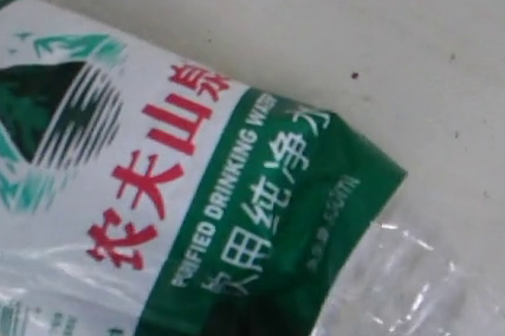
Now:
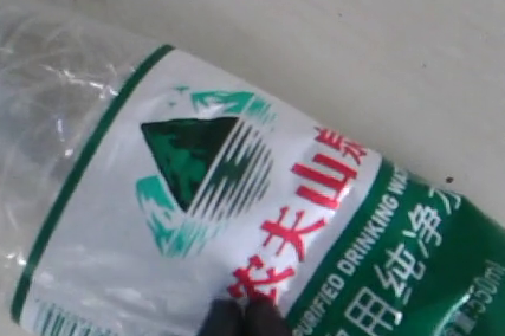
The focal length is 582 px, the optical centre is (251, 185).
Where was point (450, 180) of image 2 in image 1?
[355, 76]
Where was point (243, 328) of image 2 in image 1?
on the gripper
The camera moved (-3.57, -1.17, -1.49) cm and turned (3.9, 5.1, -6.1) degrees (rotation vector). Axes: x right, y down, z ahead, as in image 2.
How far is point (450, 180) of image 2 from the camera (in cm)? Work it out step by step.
Match in image 1: (355, 76)
Lens distortion: small
With the camera's turn undone = (355, 76) rotated by (-3.9, -5.1, 6.1) degrees = (310, 126)
Parallax in x = 310 - 450 = -140 px
Pixels from centre = 310 - 251 = 59 px
Depth = (focal length * move right - pixels from centre * move ahead) / parallax = (582 * (-3.57) - 59 * (-1.49)) / (-140) = (-2077.74 - (-87.91)) / (-140) = -1989.83 / (-140) = 14.2 cm
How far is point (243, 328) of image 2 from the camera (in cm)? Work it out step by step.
Match in image 1: it moves with the camera, so can't triangulate
Depth by eye: about 10.3 cm
